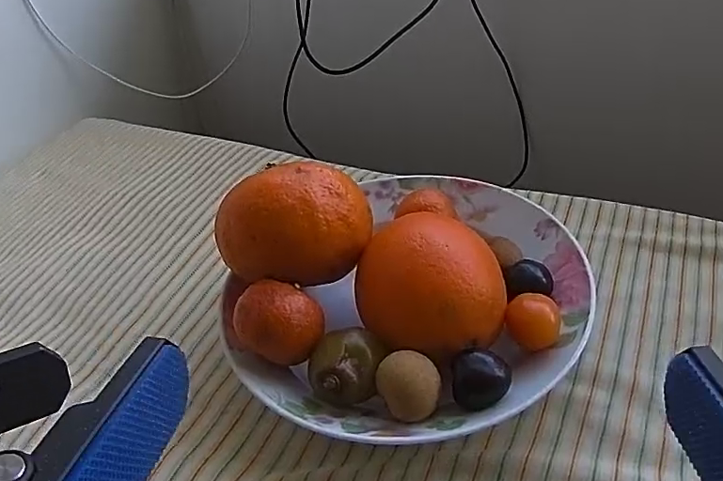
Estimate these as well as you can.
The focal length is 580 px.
If this image were mirrored left-to-right, would the dark plum then be to the left or right of the mandarin at (x=278, y=319)? -> left
On the horizontal interval spanning the centers of the dark plum and the mandarin at (x=278, y=319), which end, left or right, is the mandarin at (x=278, y=319) at? -> left
